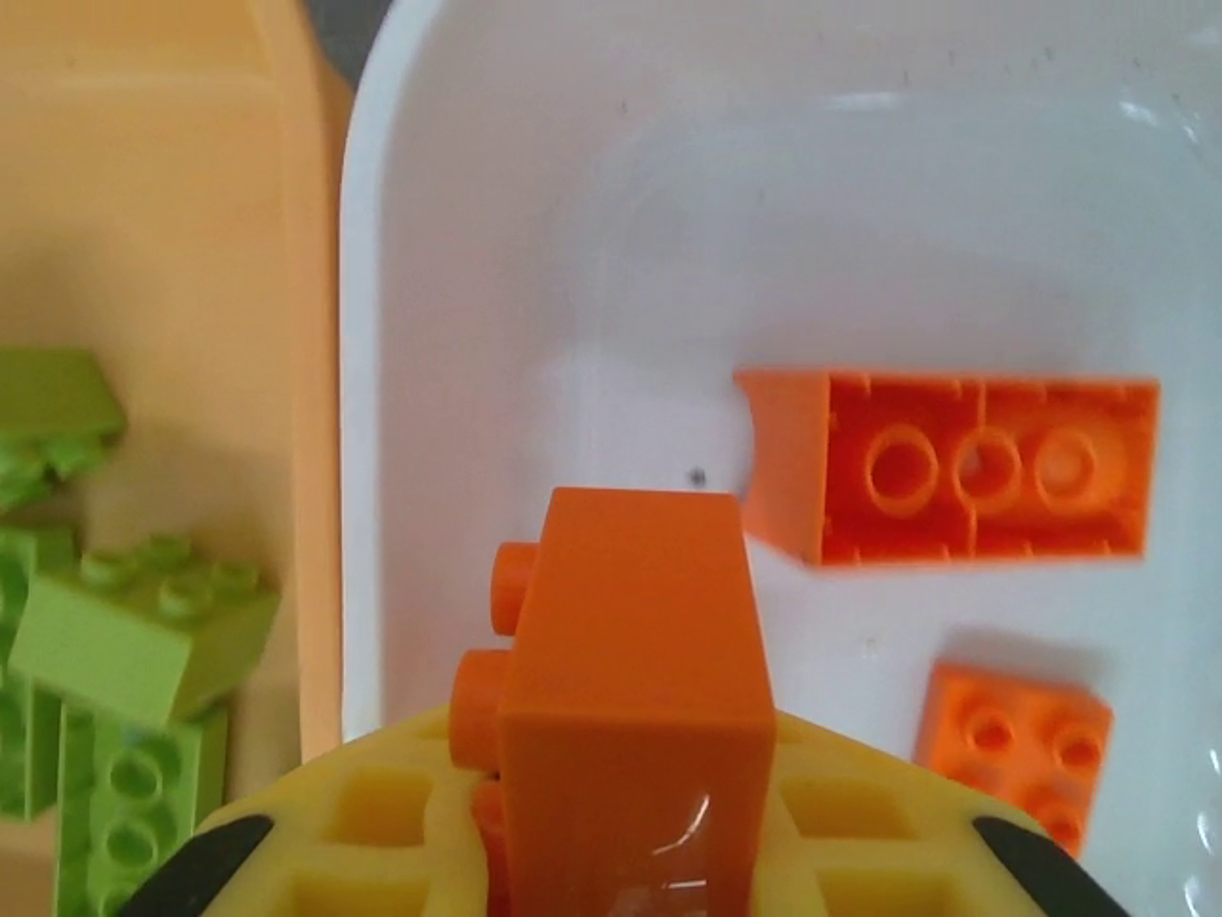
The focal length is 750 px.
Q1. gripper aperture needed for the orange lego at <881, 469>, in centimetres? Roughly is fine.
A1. Something like 3 centimeters.

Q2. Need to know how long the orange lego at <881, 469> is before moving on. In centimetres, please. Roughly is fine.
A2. That's around 7 centimeters.

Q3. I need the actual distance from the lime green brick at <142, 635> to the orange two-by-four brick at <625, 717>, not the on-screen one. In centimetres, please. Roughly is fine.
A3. roughly 12 centimeters

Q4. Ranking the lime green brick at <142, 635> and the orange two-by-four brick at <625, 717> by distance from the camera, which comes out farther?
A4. My answer is the lime green brick.

